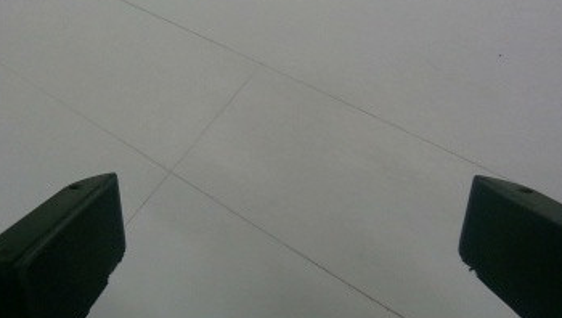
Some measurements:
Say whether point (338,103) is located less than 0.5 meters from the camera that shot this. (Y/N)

Y

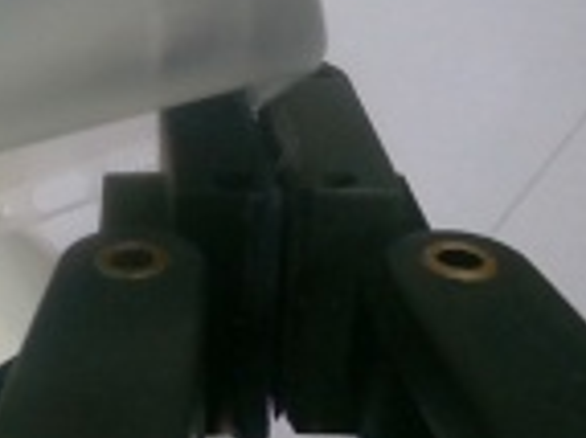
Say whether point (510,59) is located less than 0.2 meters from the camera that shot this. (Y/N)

N

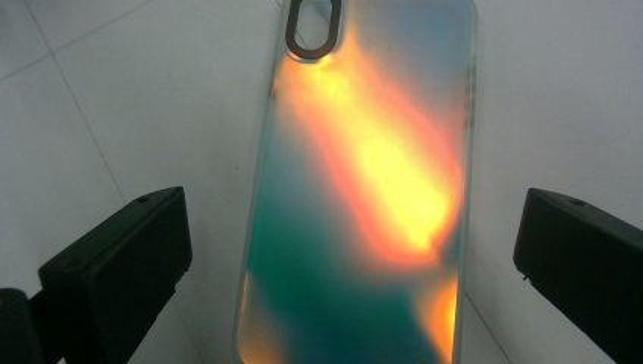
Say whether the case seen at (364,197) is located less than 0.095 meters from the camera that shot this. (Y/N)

N

